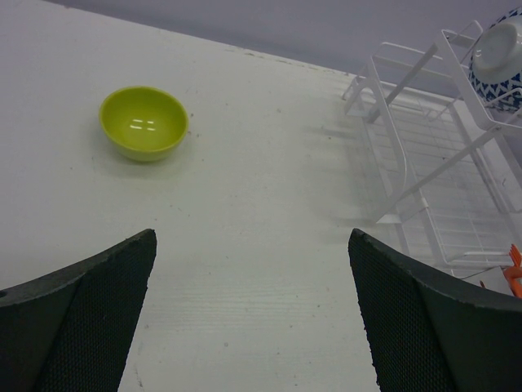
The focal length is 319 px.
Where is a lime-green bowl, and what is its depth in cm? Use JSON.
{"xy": [144, 123], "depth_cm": 45.5}
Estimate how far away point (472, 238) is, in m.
0.594
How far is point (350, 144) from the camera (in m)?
0.610
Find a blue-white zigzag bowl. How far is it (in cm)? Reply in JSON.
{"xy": [498, 61], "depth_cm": 33.8}
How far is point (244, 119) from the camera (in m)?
0.550
